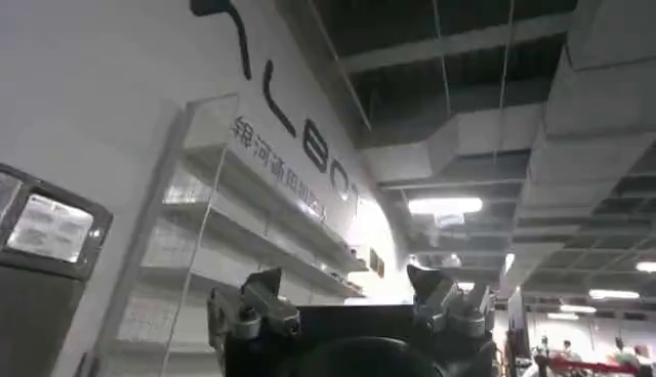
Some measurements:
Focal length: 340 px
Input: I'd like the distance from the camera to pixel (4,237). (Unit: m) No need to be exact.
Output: 0.5 m.
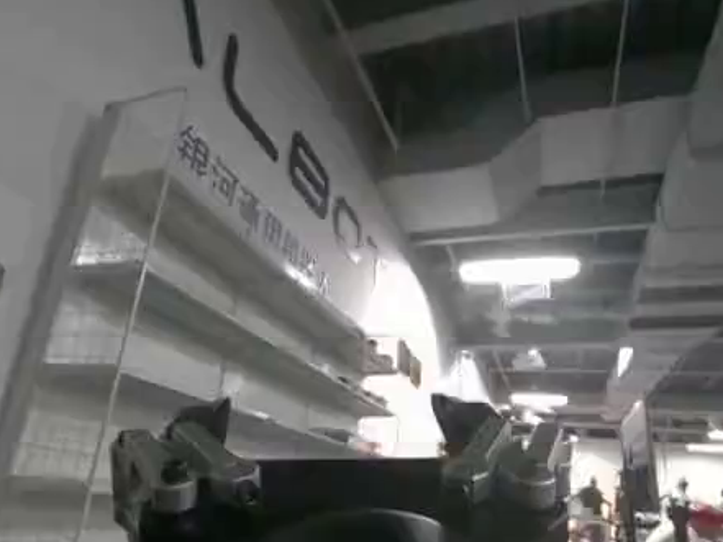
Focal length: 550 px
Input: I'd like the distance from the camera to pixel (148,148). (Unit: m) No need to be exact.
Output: 2.0 m.
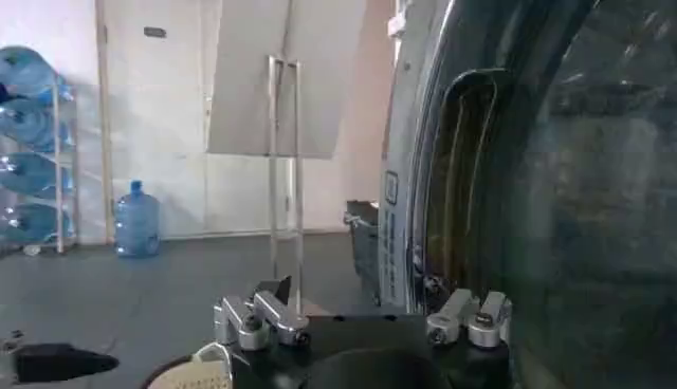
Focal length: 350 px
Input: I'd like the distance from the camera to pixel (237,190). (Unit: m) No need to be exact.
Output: 3.4 m.
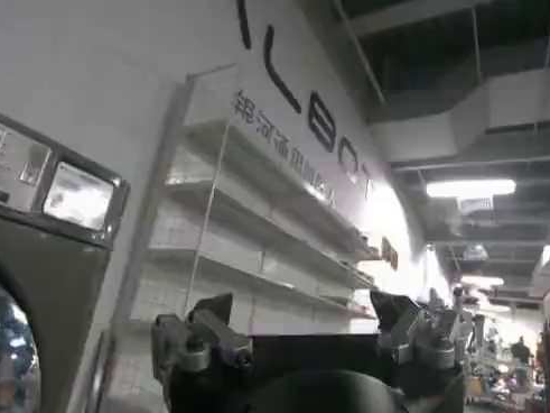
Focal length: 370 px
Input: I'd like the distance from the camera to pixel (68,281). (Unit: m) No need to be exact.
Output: 0.6 m.
